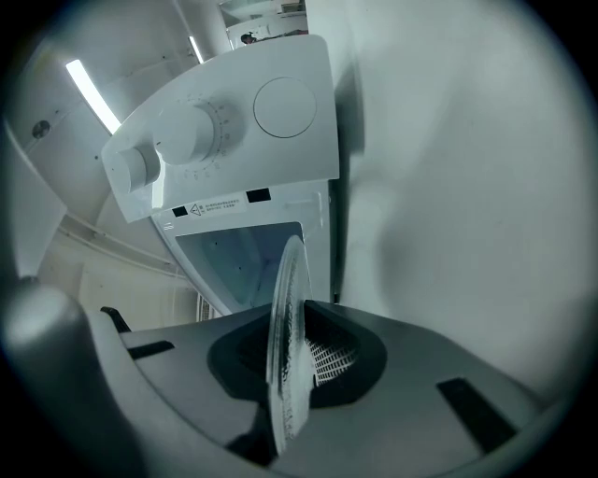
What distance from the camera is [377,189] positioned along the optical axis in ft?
0.243

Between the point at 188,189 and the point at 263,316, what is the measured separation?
0.106 meters

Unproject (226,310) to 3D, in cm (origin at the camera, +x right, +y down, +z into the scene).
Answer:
(-15.7, 15.9, 25.6)

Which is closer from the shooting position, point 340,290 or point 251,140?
point 251,140

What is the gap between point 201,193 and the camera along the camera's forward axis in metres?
0.090

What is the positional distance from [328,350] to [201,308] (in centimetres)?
319.8

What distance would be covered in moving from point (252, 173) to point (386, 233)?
8.9 cm

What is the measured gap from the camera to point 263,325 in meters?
0.071

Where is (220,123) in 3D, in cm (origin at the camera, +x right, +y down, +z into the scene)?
(-4.8, -6.7, 6.4)

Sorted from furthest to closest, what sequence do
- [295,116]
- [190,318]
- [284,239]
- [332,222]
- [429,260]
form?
[190,318]
[284,239]
[332,222]
[295,116]
[429,260]

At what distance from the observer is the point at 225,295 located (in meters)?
0.252

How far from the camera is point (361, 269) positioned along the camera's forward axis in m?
0.120

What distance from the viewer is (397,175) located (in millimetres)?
53

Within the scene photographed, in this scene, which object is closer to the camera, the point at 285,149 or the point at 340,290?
the point at 285,149

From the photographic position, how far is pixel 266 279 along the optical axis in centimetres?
44.8

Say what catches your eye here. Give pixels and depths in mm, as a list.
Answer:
- control panel (224, 140): 71 mm

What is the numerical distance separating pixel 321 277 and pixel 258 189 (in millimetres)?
135

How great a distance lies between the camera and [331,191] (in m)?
0.130
